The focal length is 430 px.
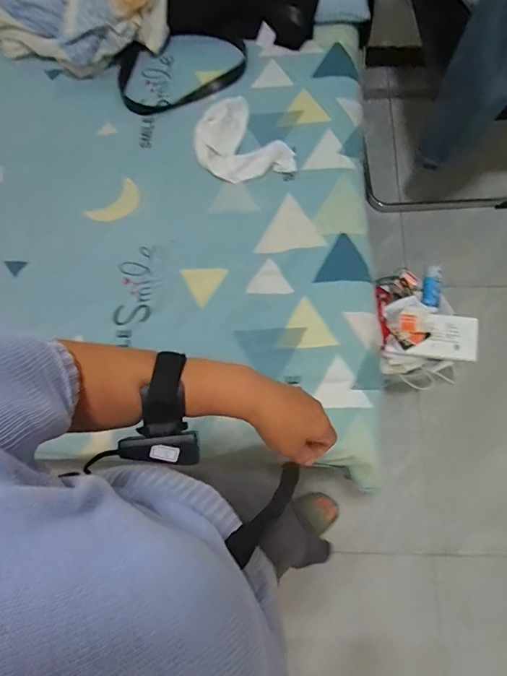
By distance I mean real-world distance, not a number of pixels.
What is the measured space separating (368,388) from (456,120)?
69.1 centimetres

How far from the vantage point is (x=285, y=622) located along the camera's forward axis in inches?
45.67

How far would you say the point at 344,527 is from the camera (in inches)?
49.55

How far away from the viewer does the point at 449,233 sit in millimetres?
1537

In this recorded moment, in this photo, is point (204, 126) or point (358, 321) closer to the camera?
point (358, 321)

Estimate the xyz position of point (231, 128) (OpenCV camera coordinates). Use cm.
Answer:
(-5.2, -49.4, 100.9)

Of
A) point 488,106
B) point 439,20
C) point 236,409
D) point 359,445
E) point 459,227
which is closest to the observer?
point 236,409

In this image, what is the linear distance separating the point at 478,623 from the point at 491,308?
0.909 metres

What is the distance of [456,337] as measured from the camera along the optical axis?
1064 mm

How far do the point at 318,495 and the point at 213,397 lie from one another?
0.963 m

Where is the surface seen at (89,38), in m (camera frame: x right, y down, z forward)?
(-0.385, -0.702, 1.006)

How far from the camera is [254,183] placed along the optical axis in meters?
0.977

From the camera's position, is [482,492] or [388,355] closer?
[388,355]

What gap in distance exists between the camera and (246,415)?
1.253 feet

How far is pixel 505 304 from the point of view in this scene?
54.17 inches

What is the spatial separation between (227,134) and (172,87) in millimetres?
246

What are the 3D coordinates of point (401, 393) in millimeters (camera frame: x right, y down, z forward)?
(459, 171, 1325)

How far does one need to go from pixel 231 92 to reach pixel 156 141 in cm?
22.2

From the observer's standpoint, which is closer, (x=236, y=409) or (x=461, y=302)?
(x=236, y=409)

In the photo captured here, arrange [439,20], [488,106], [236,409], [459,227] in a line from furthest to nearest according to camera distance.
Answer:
1. [459,227]
2. [439,20]
3. [488,106]
4. [236,409]

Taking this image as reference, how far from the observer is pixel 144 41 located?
41.87 inches

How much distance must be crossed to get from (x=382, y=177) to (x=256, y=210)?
813mm

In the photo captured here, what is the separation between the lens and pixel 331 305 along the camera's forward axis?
2.941 feet
